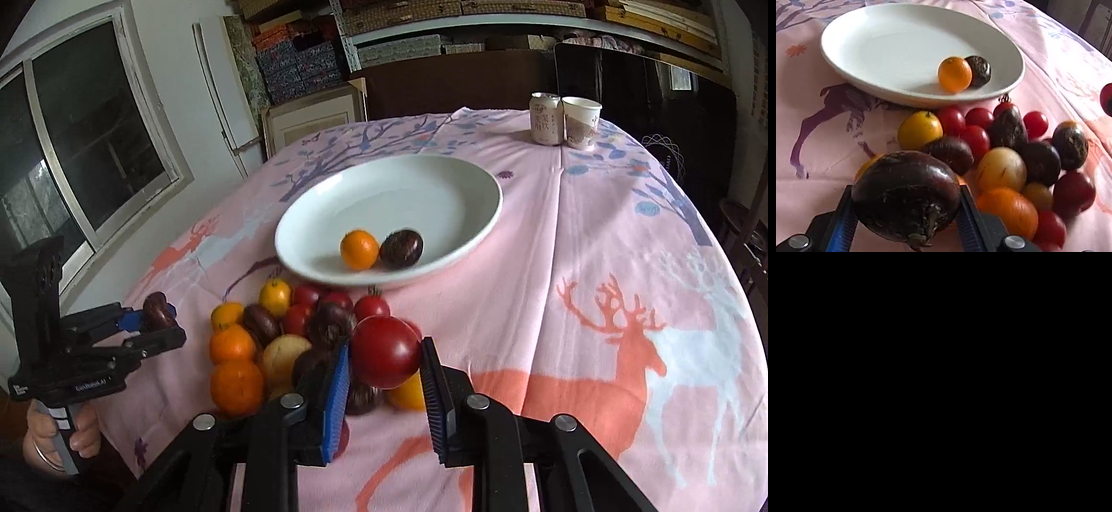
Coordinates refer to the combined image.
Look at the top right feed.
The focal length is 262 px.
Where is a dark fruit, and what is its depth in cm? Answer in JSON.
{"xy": [905, 195], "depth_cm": 10.2}
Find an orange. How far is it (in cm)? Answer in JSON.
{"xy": [954, 74], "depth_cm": 26.5}
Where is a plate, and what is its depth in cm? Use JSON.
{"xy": [892, 47], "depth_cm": 34.7}
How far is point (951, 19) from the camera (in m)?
0.398
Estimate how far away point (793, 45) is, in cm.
34.3
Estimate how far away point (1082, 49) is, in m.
0.438
